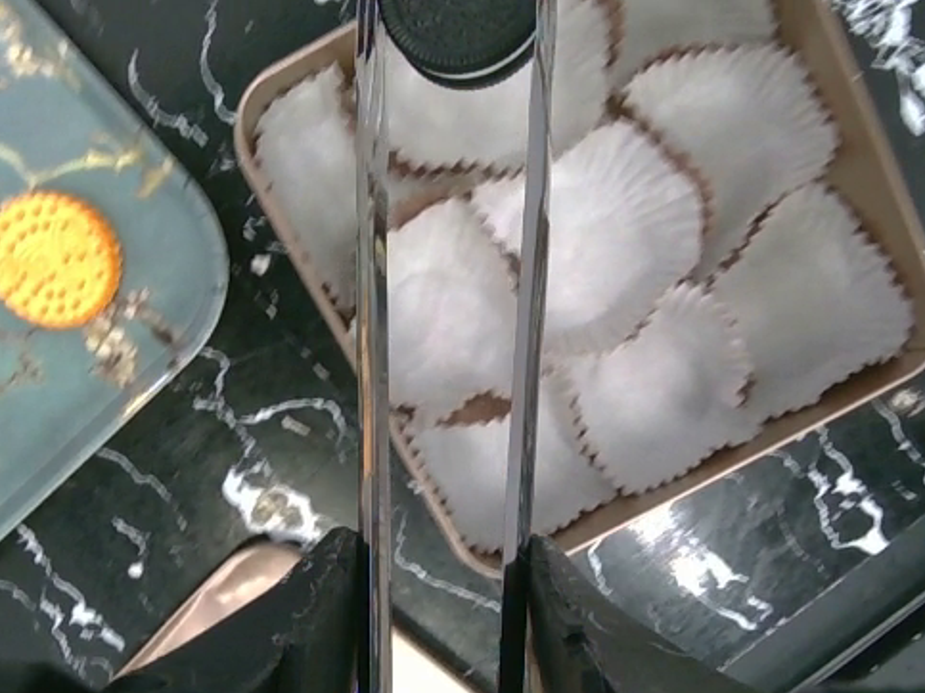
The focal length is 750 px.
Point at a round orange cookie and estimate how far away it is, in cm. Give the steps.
Pixel: (48, 245)
Endpoints: (51, 192), (51, 326)
Apparent span = 326 − 192 = 134 px
True span ≈ 4.8 cm
Depth = focal length × true span / apparent span = 750 × 4.8 / 134 = 26.9 cm
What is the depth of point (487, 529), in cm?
28.1
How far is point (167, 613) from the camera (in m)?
0.312
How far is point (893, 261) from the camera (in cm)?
25.9
